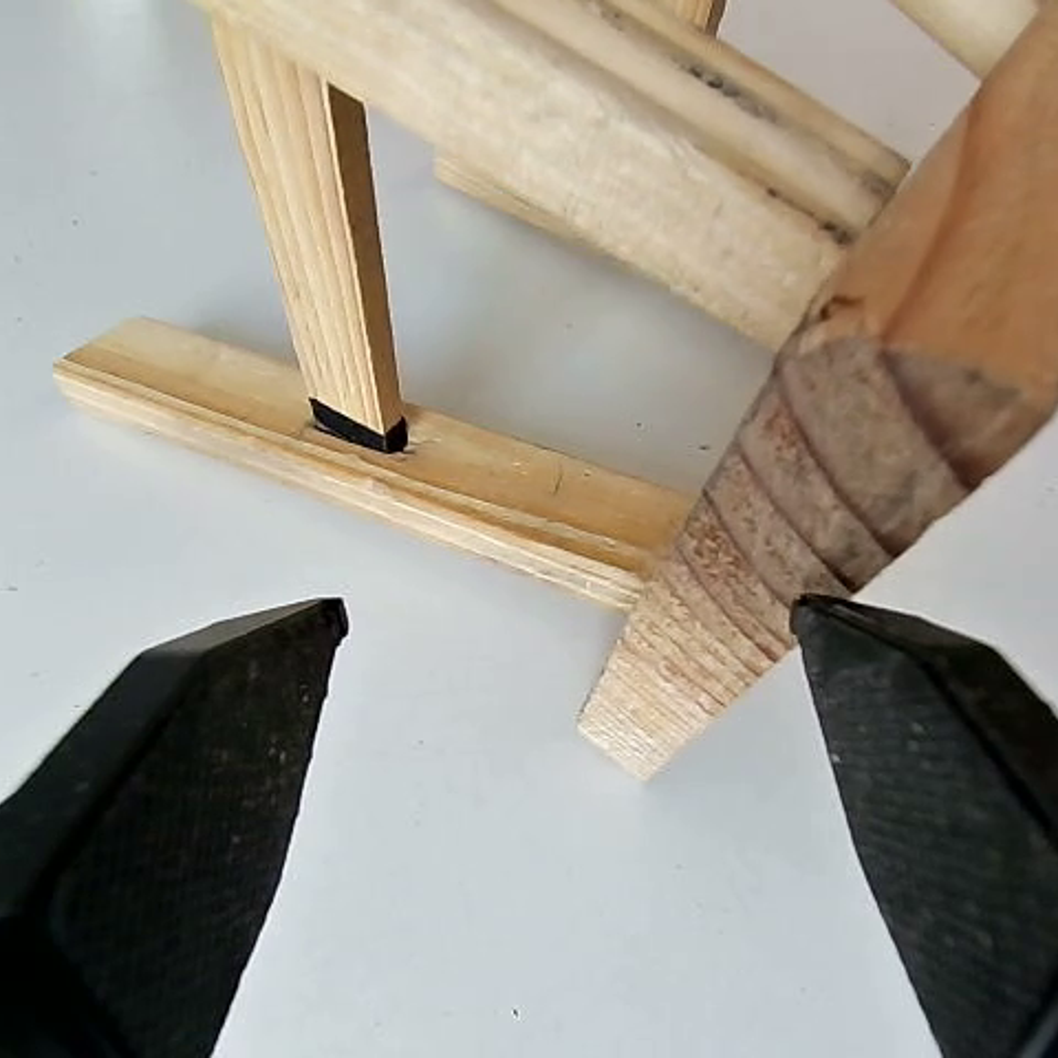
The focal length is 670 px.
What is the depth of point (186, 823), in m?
0.063
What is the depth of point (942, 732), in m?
0.064
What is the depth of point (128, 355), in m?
0.233
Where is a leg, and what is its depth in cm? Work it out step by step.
Position in the image: (929, 362)
Edge pixels: (811, 311), (1005, 459)
Size in the image = sqrt((1005 - 811)^2 + (459 - 311)^2) = 244 px
Physical size ≈ 2.5 cm
Depth = focal length * physical size / size in the image = 670 * 2.5 / 244 = 6.9 cm
